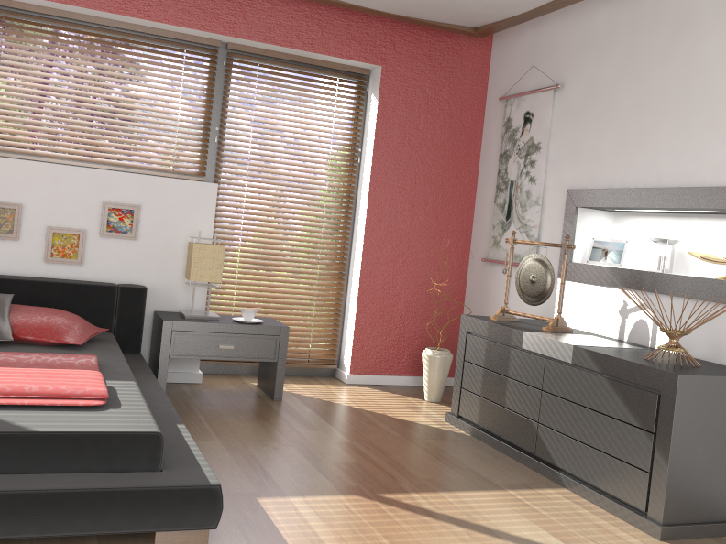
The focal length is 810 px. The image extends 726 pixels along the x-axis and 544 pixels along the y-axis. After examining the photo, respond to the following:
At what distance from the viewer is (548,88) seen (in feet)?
15.8

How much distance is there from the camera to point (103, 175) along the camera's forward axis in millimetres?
4649

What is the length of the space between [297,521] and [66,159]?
117 inches

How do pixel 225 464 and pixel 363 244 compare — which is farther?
pixel 363 244

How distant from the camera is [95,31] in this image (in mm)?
4874

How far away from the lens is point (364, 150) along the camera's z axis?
547cm

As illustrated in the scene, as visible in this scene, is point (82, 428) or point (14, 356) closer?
point (82, 428)

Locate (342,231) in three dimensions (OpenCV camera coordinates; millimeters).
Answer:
(-139, -278, 5526)

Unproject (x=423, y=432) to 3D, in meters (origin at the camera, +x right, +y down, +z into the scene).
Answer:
(0.31, 0.83, 4.24)

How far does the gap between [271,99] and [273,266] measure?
3.54ft

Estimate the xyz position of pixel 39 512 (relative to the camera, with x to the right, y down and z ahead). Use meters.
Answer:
(-0.90, 0.67, 2.33)

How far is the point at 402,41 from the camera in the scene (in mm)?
5331

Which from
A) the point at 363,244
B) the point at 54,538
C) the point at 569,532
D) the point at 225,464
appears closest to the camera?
the point at 54,538

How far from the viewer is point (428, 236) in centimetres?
552

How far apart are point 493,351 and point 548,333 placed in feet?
1.16

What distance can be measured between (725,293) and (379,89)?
2.69 metres

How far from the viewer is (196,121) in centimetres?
508

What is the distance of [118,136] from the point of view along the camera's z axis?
16.3ft

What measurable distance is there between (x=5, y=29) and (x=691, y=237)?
12.9 ft

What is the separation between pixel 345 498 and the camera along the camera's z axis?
3079 millimetres

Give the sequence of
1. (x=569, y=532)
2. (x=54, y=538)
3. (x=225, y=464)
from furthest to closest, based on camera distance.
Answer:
(x=225, y=464) > (x=569, y=532) > (x=54, y=538)

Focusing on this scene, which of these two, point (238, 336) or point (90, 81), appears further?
point (90, 81)

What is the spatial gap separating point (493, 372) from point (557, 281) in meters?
0.80
